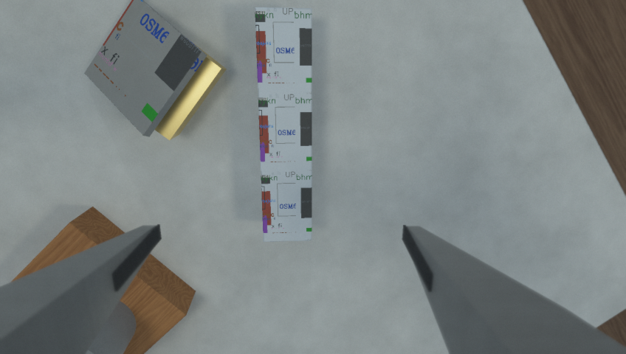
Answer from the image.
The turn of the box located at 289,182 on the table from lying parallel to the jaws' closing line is 90 deg.
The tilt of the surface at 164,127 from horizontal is 0 deg.
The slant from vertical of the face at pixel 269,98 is 90 deg.
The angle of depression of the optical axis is 74 deg.
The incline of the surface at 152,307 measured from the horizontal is 0 deg.
